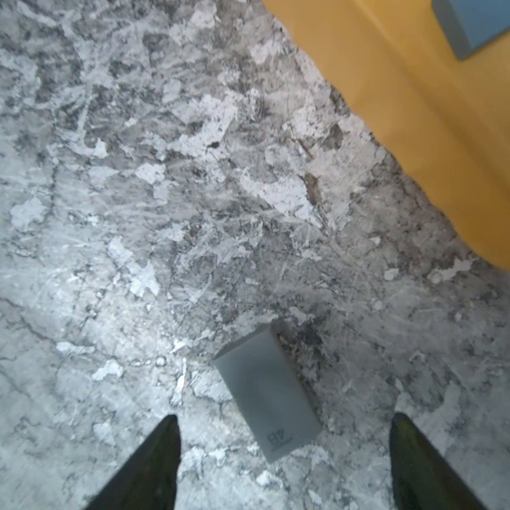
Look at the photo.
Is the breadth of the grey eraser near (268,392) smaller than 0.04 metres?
yes
